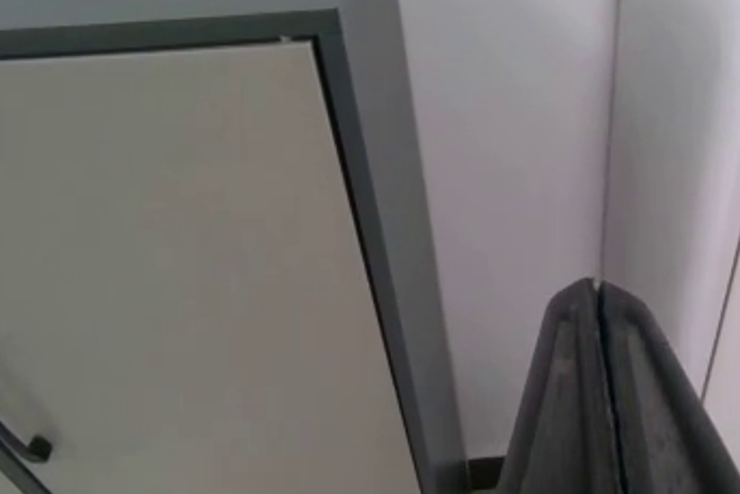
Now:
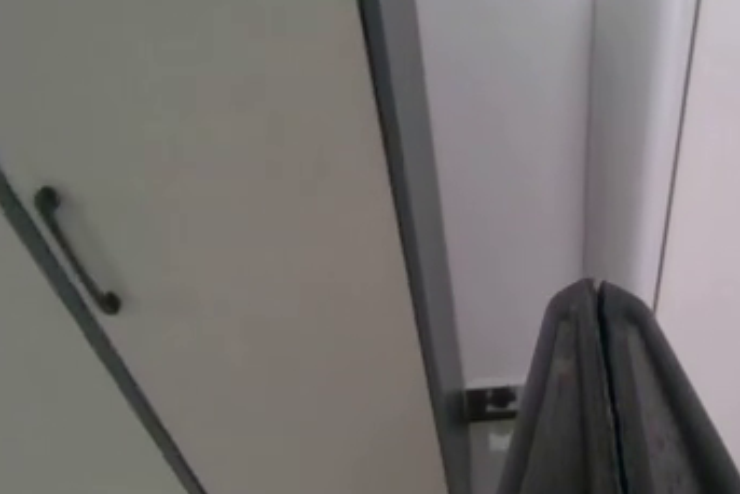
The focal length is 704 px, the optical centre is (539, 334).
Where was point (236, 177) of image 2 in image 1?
[183, 311]
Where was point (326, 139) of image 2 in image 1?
[296, 266]
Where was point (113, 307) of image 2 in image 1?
[41, 454]
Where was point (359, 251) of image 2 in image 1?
[341, 383]
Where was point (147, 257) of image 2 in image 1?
[80, 398]
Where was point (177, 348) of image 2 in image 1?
[126, 486]
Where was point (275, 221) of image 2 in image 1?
[235, 355]
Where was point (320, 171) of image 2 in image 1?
[289, 301]
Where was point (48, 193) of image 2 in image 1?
out of view
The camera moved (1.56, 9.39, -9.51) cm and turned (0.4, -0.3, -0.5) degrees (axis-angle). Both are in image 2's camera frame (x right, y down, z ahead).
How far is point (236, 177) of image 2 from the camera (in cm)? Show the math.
In image 1: (183, 311)
Lens distortion: small
With the camera's turn undone = (183, 311) rotated by (-0.4, 0.3, 0.5) degrees = (188, 313)
Shift in y = 313 - 177 = 136 px
Pixels from centre = 313 - 334 = -21 px
Depth = (focal length * move down - pixels from centre * move ahead) / shift = (704 * 9.39 - (-21) * (-9.51)) / 136 = (6610.56 - 199.71) / 136 = 6410.85 / 136 = 47.1 cm
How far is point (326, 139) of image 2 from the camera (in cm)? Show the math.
In image 1: (296, 266)
Lens distortion: small
With the camera's turn undone = (296, 266) rotated by (-0.4, 0.3, 0.5) degrees = (301, 269)
Shift in y = 269 - 139 = 130 px
Pixels from centre = 269 - 334 = -65 px
Depth = (focal length * move down - pixels from centre * move ahead) / shift = (704 * 9.39 - (-65) * (-9.51)) / 130 = (6610.56 - 618.15) / 130 = 5992.41 / 130 = 46.1 cm
